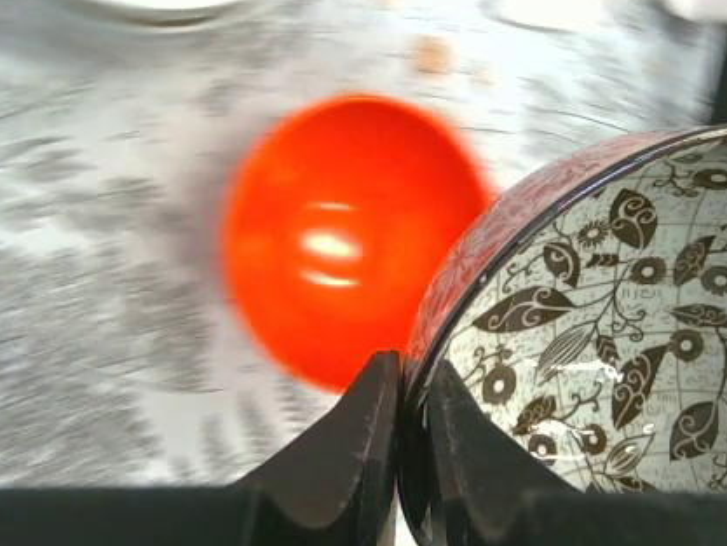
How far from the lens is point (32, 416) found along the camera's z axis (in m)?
0.267

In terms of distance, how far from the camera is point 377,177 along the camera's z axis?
0.277 metres

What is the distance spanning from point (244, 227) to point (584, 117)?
20.9cm

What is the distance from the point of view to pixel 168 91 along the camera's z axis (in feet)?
0.923

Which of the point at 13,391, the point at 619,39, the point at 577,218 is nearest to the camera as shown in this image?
the point at 577,218

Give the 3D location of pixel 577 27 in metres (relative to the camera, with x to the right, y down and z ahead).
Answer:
(0.112, -0.128, 0.349)

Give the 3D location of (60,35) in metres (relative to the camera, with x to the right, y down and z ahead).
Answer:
(-0.113, -0.088, 0.266)

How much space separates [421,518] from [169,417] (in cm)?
18.9

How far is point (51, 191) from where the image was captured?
267 millimetres

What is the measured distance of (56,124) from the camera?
0.267 metres

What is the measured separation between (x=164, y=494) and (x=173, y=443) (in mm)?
268

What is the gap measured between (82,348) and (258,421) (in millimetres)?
78

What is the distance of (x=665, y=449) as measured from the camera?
0.172m

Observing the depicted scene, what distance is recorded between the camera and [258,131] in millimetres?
296

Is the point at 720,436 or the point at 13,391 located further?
the point at 13,391

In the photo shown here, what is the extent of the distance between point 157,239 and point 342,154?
83 millimetres

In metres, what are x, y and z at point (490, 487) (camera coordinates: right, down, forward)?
(0.015, 0.025, 0.077)

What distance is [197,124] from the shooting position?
286 mm

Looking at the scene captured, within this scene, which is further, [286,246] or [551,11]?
[551,11]

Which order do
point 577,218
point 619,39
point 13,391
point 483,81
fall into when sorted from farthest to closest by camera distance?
point 619,39 → point 483,81 → point 13,391 → point 577,218

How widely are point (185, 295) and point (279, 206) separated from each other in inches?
2.33

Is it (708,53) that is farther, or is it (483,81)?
(708,53)

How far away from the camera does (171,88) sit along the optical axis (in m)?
0.282
